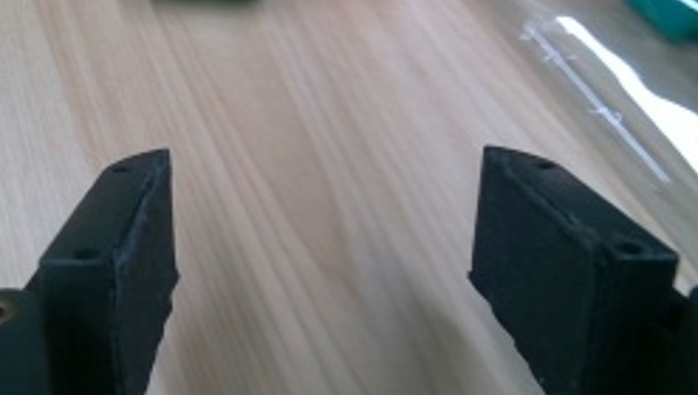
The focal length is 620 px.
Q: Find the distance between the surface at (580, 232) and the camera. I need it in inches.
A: 3.0 in
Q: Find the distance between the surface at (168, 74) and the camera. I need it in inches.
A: 5.6 in
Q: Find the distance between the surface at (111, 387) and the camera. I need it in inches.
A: 2.6 in
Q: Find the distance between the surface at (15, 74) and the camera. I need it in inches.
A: 5.4 in
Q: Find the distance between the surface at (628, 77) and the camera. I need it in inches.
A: 6.0 in
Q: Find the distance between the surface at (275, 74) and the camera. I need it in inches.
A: 5.7 in
